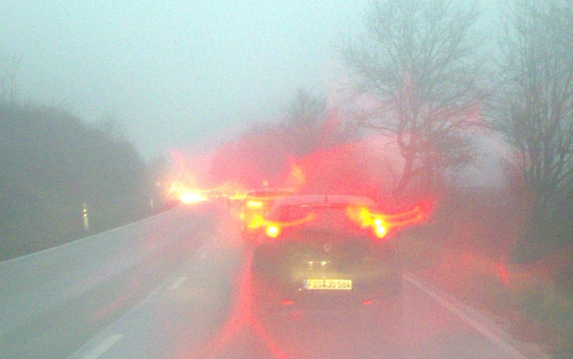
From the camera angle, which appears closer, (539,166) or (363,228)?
(363,228)

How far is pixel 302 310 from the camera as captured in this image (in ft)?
58.1

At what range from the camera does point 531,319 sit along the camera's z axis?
782 inches

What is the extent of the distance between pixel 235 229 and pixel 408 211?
28509 millimetres

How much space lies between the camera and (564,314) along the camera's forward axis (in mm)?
20352

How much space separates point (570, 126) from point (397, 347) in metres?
31.8

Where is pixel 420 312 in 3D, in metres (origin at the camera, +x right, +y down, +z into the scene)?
(1.36, 1.33, 17.56)

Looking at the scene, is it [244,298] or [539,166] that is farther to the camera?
[539,166]

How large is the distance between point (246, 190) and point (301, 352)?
28467 mm

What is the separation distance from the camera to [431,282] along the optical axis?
57.6ft

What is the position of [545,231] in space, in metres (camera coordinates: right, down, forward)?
(6.40, 1.28, 42.74)

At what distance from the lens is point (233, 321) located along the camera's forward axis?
17603mm

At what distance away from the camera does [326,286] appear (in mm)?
17713

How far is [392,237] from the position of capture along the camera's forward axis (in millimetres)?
17836

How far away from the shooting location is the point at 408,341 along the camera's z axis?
1761cm

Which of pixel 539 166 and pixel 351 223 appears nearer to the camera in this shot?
pixel 351 223

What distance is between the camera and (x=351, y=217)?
58.9 feet

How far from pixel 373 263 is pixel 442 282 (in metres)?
0.79

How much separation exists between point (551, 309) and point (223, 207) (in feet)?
86.0

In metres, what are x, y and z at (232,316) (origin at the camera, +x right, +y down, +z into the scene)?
(-0.55, 1.38, 17.60)

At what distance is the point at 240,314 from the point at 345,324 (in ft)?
3.68
